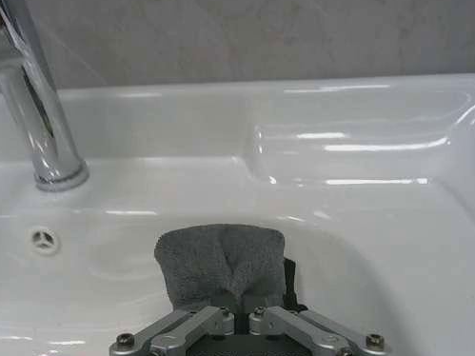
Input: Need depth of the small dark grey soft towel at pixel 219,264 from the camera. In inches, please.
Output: 8.6 in, roughly.
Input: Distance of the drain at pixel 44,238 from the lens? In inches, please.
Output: Maybe 12.5 in.
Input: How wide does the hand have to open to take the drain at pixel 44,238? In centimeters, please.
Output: Approximately 2.6 cm.
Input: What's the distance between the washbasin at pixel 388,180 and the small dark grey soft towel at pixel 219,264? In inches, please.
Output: 7.1 in or so.
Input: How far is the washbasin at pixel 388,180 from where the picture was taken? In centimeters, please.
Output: 31.1 cm from the camera.
